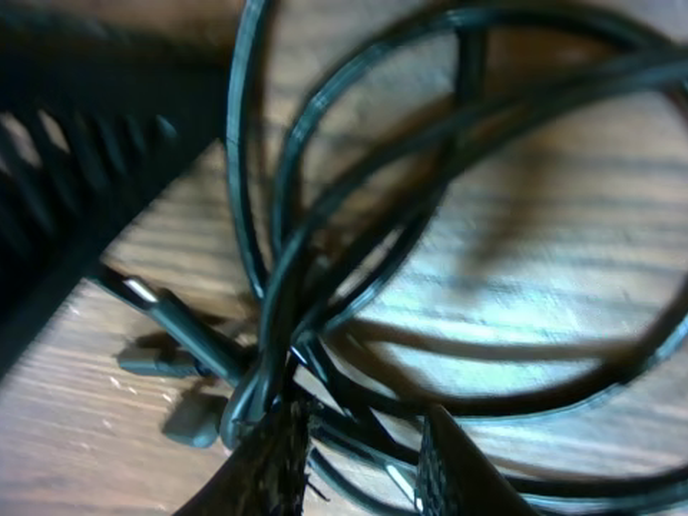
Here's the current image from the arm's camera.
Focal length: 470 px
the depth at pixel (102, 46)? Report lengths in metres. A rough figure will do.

0.07 meters

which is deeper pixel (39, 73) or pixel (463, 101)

pixel (463, 101)

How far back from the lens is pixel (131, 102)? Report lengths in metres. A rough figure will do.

0.08 meters

